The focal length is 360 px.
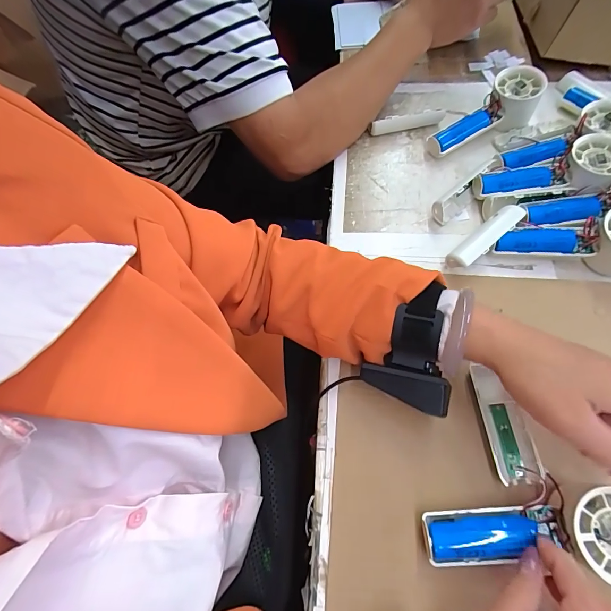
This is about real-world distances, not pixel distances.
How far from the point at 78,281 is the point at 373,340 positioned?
201 mm

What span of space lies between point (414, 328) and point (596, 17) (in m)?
0.492

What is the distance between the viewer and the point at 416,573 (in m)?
0.276

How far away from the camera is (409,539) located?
283 mm

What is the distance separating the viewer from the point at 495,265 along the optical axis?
14.64 inches

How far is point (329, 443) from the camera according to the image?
1.051 ft

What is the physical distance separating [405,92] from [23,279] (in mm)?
517

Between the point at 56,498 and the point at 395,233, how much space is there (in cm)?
35.5

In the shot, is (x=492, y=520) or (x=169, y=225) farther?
(x=492, y=520)

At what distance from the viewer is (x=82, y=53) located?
1.496 ft

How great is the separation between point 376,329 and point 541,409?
0.118 meters

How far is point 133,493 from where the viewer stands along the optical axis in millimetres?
230

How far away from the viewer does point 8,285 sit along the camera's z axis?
0.154 metres

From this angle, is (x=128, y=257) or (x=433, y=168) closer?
(x=128, y=257)

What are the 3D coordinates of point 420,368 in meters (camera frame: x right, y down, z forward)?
(0.091, 0.048, 0.280)

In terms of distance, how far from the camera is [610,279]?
35.6 cm

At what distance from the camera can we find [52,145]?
0.178 meters

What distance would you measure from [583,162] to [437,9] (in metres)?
0.264

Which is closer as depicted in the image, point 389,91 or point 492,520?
point 492,520

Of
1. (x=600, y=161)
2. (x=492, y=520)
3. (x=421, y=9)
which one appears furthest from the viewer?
(x=421, y=9)

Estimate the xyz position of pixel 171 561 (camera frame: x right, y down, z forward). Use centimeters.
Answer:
(-8.0, 15.4, 23.1)

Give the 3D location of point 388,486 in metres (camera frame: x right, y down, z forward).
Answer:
(0.069, 0.147, 0.299)

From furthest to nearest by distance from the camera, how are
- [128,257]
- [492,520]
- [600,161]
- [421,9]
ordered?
[421,9], [600,161], [492,520], [128,257]
